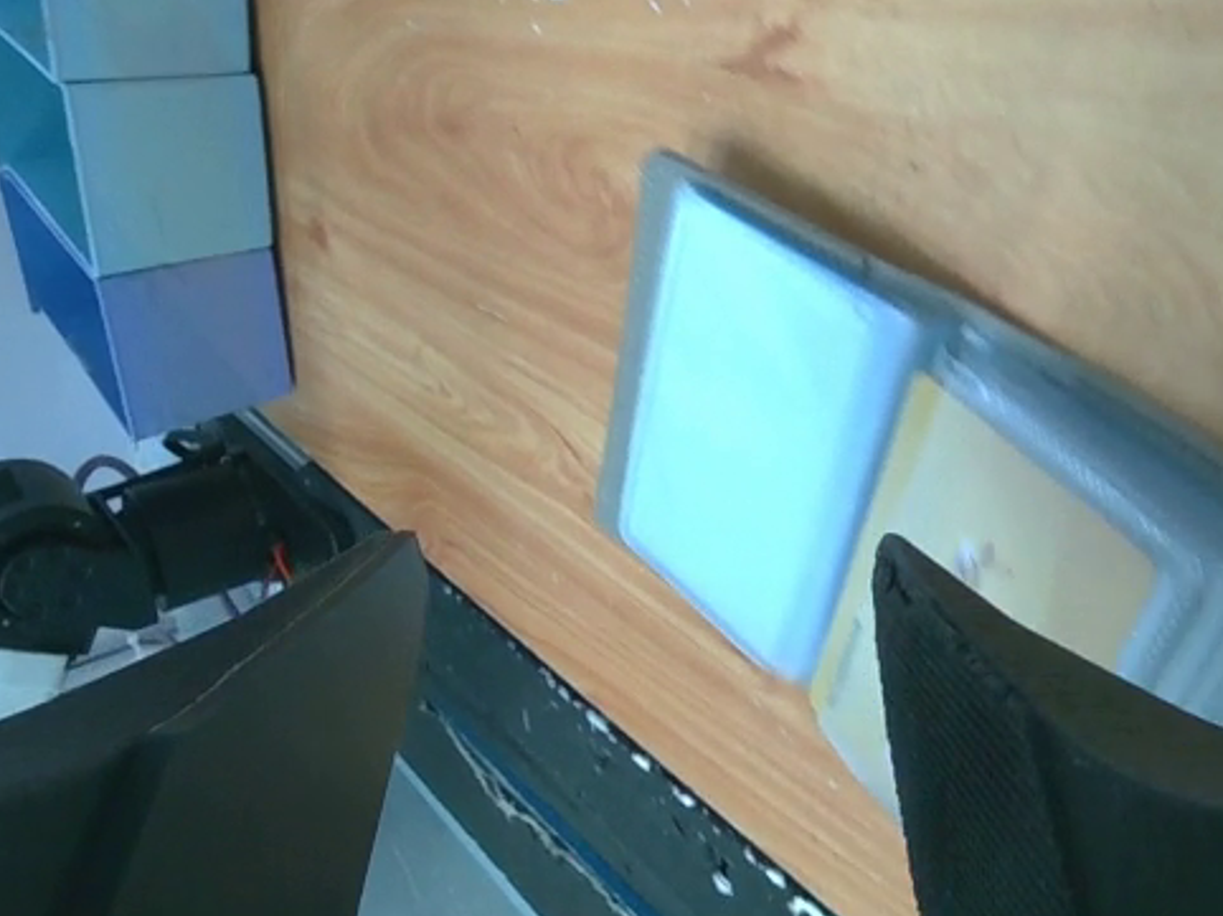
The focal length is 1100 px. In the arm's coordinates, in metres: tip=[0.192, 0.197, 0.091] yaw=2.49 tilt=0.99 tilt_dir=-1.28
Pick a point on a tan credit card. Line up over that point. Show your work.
Tan credit card: pixel (998, 539)
Where the gripper would land: (936, 443)
Error right in the picture ≈ 0.015 m
Error up in the picture ≈ -0.011 m
Picture right, in the arm's axes = (cos(yaw), sin(yaw)) = (cos(2.49), sin(2.49)) = (-0.795, 0.606)
Picture up, in the arm's axes = (-sin(yaw), cos(yaw)) = (-0.606, -0.795)
Move = error right × picture right + error up × picture up = 0.015 × (-0.795, 0.606) + (-0.011) × (-0.606, -0.795) = (-0.005, 0.018) m
Goal = tip + move = (0.192, 0.197) + (-0.005, 0.018) = (0.187, 0.215) m
Distance to move = √((-0.005)² + 0.018²) = 0.019 m
Lined up before the move (within 0.02 m)? 0.019 < 0.02, so yes
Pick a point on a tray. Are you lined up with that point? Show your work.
Tray: pixel (123, 138)
Where the gripper would land: (936, 443)
Error right in the picture ≈ -0.347 m
Error up in the picture ≈ 0.025 m
Picture right, in the arm's axes = (cos(yaw), sin(yaw)) = (cos(2.49), sin(2.49)) = (-0.795, 0.606)
Picture up, in the arm's axes = (-sin(yaw), cos(yaw)) = (-0.606, -0.795)
Move = error right × picture right + error up × picture up = -0.347 × (-0.795, 0.606) + 0.025 × (-0.606, -0.795) = (0.261, -0.230) m
Goal = tip + move = (0.192, 0.197) + (0.261, -0.230) = (0.453, -0.033) m
Distance to move = √(0.261² + (-0.230)²) = 0.348 m
Lined up (within 0.02 m)? 0.348 ≥ 0.02, so no
